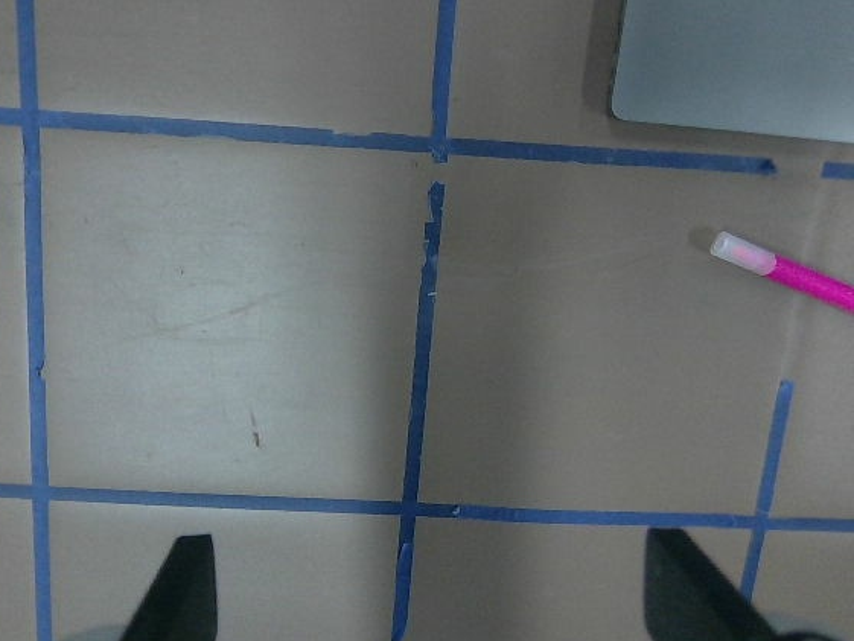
Input: How would you describe where the pen near 792,268 is, relative to the fingers, on all three gripper axes, in cm? Round it.
Output: Approximately 25 centimeters to the right, 4 centimeters up and 29 centimeters forward.
